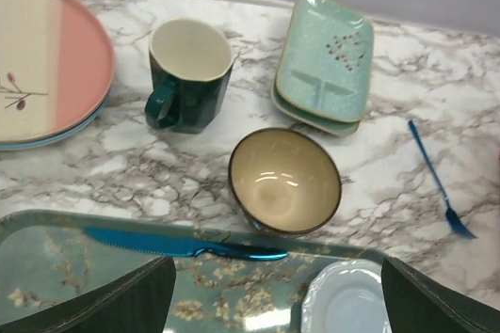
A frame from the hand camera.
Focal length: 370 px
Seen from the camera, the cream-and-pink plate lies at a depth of 41.7 cm.
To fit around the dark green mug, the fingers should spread 7.7 cm.
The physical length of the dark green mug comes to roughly 12.2 cm.
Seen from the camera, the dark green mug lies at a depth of 37.3 cm.
